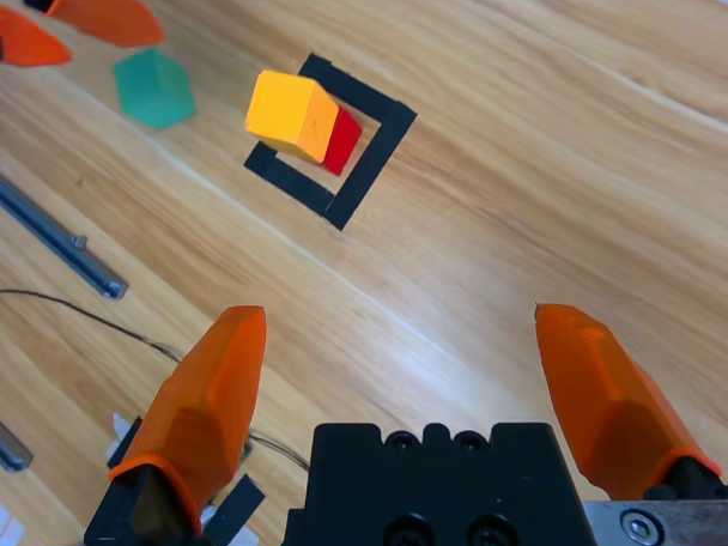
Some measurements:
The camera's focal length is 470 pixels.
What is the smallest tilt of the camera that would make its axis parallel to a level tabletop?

72 degrees

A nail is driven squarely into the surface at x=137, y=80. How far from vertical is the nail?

0 degrees

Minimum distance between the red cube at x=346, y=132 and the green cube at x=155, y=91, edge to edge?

139 millimeters

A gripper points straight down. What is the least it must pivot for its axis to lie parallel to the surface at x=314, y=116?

5 degrees

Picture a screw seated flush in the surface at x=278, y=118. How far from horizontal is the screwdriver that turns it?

89 degrees

